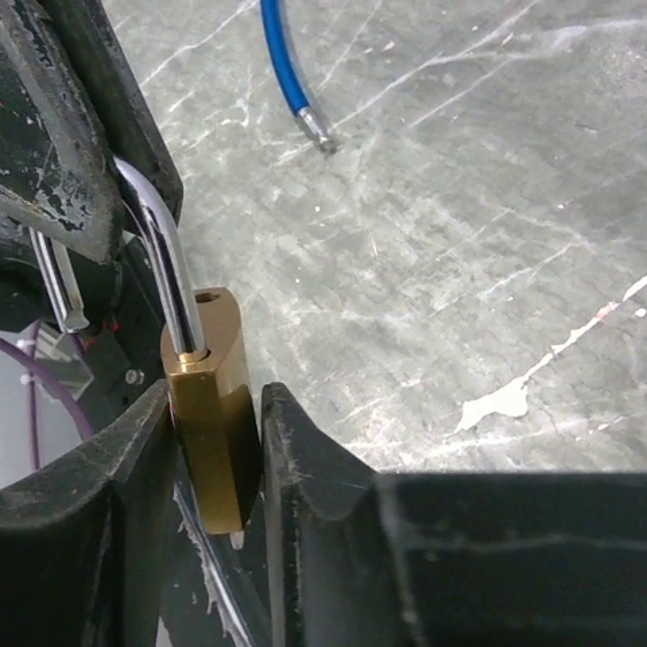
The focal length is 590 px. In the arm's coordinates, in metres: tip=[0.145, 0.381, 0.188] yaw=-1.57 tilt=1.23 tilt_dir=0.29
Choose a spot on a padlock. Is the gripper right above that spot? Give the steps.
Padlock: pixel (204, 349)
Where the gripper would land: (461, 432)
Gap right in the picture ≈ 0.020 m (measured parallel to the ground, though from here the point appears left of the landing spot)
Gap up in the picture ≈ 0.004 m
Picture right, in the arm's axes = (cos(yaw), sin(yaw)) = (cos(-1.57), sin(-1.57)) = (0.001, -1.000)
Picture up, in the arm's axes = (-sin(yaw), cos(yaw)) = (1.000, 0.001)
Move = gap right * picture right + gap up * picture up = 0.020 * (0.001, -1.000) + 0.004 * (1.000, 0.001) = (0.004, -0.020) m
Goal = tip + move = (0.145, 0.381) + (0.004, -0.020) = (0.149, 0.361) m
Distance to move = sqrt(0.004^2 + (-0.020)^2) = 0.02040 m
Lined up (within 0.02 m)? 0.02040 >= 0.02, so no
